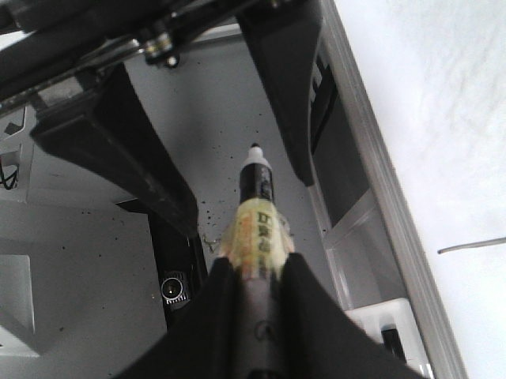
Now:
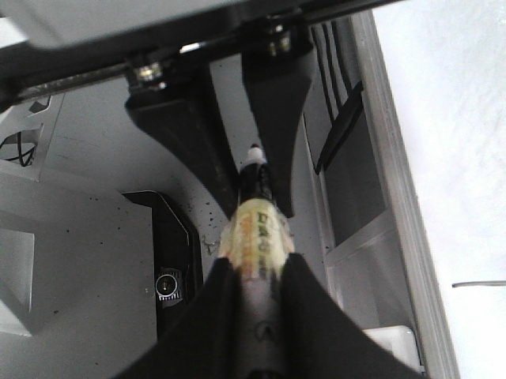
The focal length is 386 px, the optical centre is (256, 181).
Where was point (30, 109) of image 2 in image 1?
[6, 131]
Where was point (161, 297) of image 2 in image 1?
[168, 300]
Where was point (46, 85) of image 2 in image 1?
moved
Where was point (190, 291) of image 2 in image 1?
[196, 291]
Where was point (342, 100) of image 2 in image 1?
[318, 82]
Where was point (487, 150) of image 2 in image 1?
[456, 112]
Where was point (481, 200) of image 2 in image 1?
[455, 163]
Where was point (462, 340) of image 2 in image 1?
[454, 305]
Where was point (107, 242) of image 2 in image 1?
[105, 253]
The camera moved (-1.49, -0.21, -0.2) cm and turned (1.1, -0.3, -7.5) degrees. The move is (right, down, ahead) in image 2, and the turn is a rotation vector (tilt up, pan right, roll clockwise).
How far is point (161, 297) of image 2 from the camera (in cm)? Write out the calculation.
In image 1: (168, 300)
Lens distortion: small
Corrected for the turn = (168, 300) rotated by (-1.1, 0.3, 7.5) degrees = (154, 296)
Disparity in x = 154 - 161 = -7 px, too small to triangulate
Estimated depth: about 84.9 cm
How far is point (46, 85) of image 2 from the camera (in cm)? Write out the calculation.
In image 1: it moved, so can't triangulate
Estimated depth: about 12.2 cm
